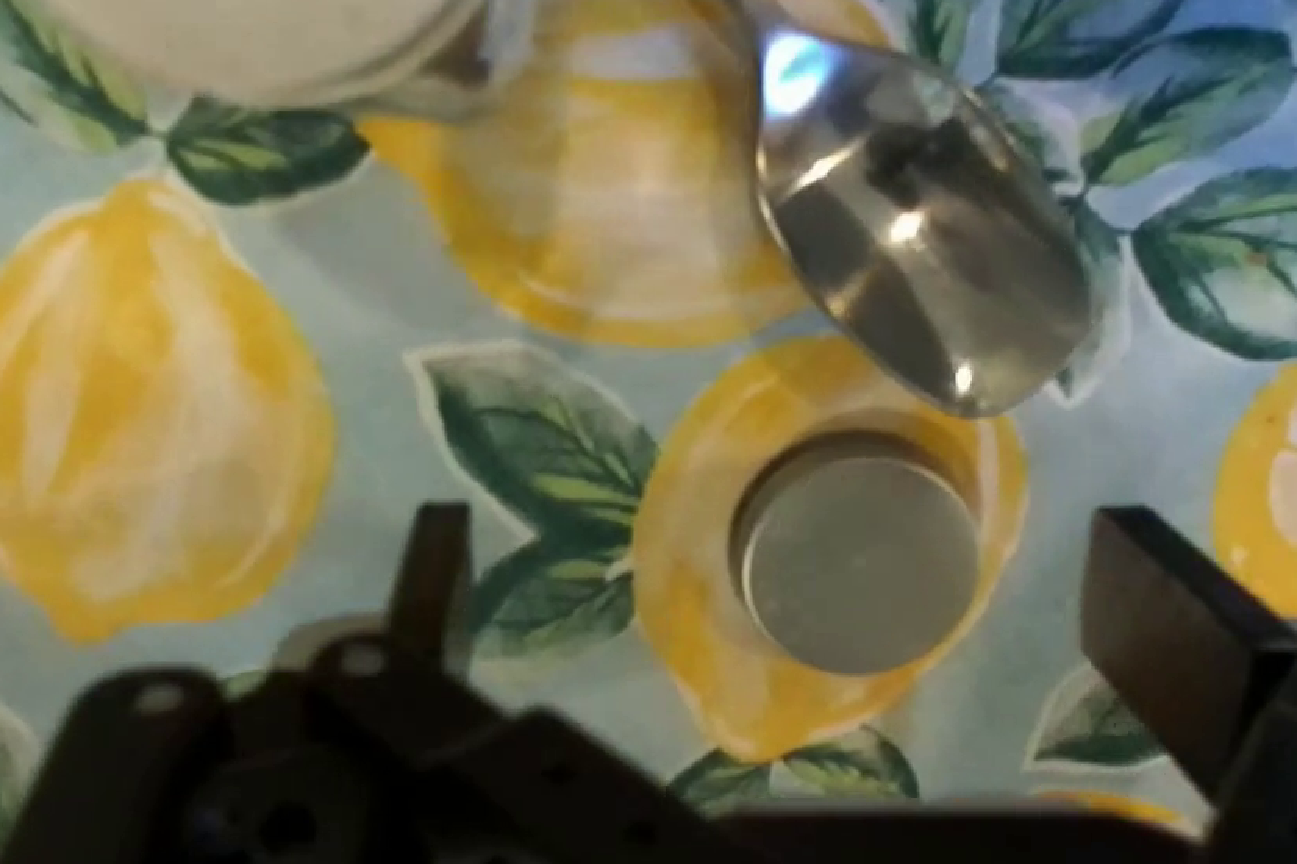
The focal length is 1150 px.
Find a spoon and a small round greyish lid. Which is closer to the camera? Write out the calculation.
Spoon: at (916, 217), depth ~ 17.0 cm
Small round greyish lid: at (853, 525), depth ~ 19.7 cm
Comparison: 17.0 < 19.7
Answer: spoon
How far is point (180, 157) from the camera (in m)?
0.18
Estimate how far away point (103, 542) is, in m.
0.21
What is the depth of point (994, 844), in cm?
9.2
